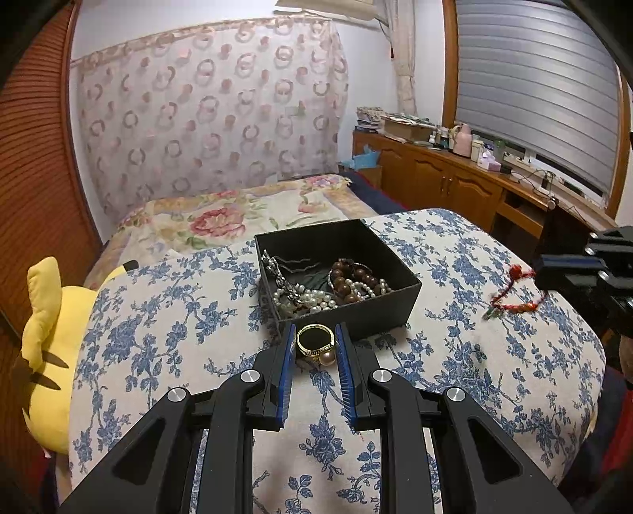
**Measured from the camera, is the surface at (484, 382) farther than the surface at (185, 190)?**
nope

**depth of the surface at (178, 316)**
237 millimeters

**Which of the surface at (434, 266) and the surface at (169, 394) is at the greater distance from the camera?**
the surface at (434, 266)

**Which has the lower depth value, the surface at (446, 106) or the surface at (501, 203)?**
the surface at (501, 203)

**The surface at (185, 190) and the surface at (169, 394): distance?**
2089 millimeters

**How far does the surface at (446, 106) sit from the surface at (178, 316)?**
2188 millimeters

